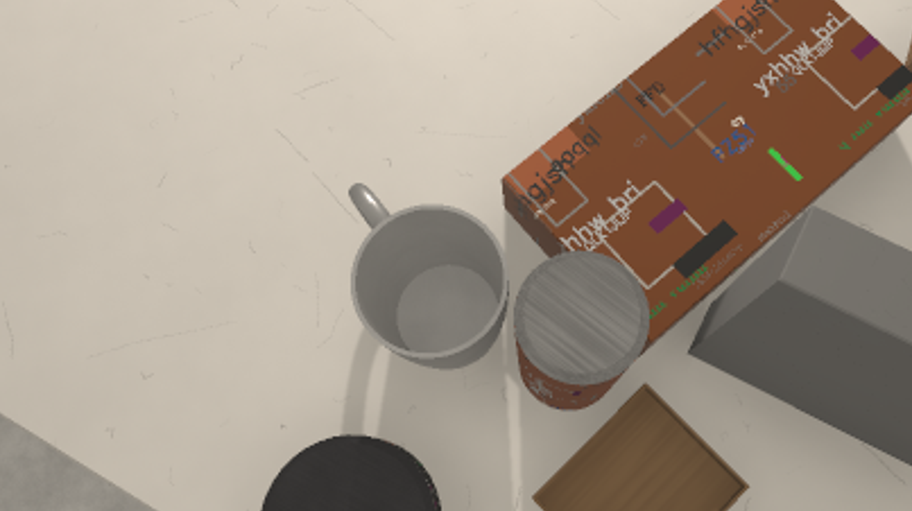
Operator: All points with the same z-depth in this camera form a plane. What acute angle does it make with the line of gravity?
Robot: 74 degrees
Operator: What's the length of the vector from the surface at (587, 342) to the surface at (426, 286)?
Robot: 15.8 cm
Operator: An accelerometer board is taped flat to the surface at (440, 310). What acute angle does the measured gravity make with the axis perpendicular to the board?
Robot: 0 degrees
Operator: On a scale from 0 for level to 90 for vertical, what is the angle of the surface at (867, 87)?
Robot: 0 degrees
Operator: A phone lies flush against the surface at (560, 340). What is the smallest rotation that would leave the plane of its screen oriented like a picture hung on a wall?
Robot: 90 degrees
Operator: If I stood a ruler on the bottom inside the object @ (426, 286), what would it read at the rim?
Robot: 8.2 cm
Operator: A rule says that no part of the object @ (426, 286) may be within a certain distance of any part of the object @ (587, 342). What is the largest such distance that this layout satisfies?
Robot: 0.7 cm
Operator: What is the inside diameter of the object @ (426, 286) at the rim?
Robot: 6.6 cm
